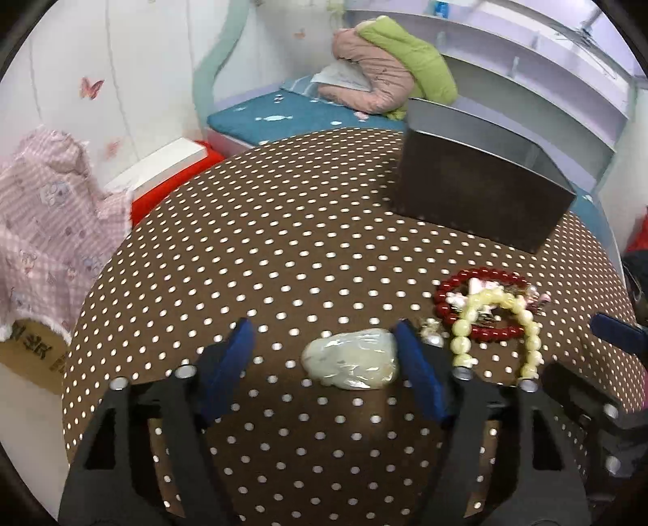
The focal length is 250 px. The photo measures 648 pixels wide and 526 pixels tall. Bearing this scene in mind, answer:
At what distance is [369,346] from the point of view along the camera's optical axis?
0.109m

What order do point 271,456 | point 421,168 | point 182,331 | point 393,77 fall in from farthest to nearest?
point 393,77, point 421,168, point 182,331, point 271,456

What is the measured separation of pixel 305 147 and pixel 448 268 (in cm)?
18.6

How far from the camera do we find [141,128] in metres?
0.827

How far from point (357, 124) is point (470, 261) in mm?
1002

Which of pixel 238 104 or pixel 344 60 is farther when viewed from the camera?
pixel 238 104

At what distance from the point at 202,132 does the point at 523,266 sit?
144.4 centimetres

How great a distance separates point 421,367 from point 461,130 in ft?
0.708

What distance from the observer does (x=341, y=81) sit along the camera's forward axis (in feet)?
3.382

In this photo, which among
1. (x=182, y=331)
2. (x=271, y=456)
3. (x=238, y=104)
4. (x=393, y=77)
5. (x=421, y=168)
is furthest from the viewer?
(x=238, y=104)

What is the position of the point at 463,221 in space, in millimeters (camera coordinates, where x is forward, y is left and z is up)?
(165, -105, 29)

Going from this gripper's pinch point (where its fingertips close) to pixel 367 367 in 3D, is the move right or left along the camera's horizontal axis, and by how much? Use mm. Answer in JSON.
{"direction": "right", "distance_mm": 20}

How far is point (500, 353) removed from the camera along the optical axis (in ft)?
0.367

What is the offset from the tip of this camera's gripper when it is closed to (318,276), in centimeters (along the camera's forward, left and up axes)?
(1.5, 0.3, 2.5)

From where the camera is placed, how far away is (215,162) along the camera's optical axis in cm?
95.8

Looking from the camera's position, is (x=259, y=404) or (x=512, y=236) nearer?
(x=259, y=404)

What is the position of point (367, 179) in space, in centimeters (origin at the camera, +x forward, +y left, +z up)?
(20.8, -3.8, 7.1)

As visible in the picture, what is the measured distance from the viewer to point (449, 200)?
15.5 cm

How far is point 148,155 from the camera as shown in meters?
0.943

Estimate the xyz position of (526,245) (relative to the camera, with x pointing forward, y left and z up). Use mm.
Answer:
(156, -168, 12)

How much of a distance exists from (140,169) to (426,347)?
1259 mm

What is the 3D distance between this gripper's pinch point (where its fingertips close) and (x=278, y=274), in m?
0.041

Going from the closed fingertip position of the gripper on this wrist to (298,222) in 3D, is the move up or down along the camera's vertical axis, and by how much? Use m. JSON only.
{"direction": "up", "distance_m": 0.062}

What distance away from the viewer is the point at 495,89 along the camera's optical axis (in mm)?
916

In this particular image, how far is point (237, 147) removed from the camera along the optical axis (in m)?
0.956

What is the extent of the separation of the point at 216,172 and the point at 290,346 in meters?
0.184

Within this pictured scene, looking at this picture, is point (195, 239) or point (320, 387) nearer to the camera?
point (320, 387)
